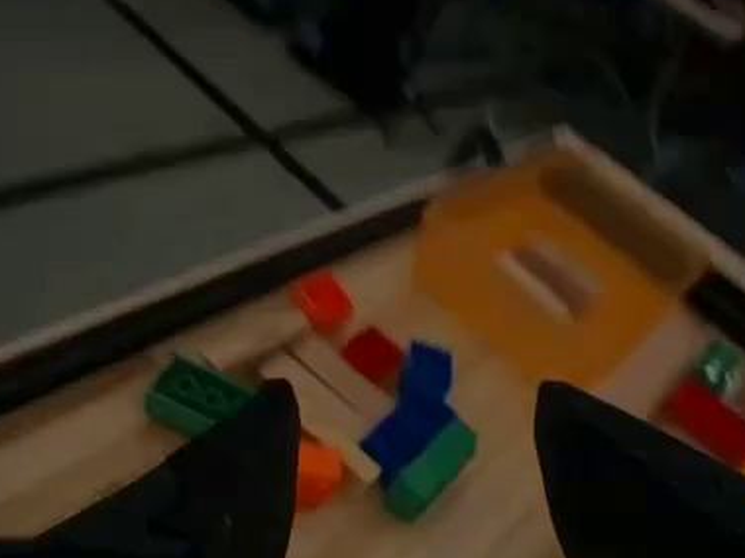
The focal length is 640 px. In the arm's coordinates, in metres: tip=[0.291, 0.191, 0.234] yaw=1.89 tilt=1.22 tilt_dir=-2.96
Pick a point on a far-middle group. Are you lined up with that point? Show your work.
Far-middle group: at (403, 439)
Going straight down, the gripper lands: below the image
Error right in the image ≈ 0.087 m
Error up in the image ≈ 0.162 m
Image right, in the arm's axes = (cos(yaw), sin(yaw)) = (cos(1.89), sin(1.89)) = (-0.314, 0.949)
Image up, in the arm's axes = (-sin(yaw), cos(yaw)) = (-0.949, -0.314)
Move = error right × image right + error up × image up = 0.087 × (-0.314, 0.949) + 0.162 × (-0.949, -0.314) = (-0.181, 0.032) m
New position = tip + move = (0.291, 0.191) + (-0.181, 0.032) = (0.110, 0.223) m
Distance to move = √((-0.181)² + 0.032²) = 0.184 m
Lined up (within 0.02 m)? 0.184 ≥ 0.02, so no
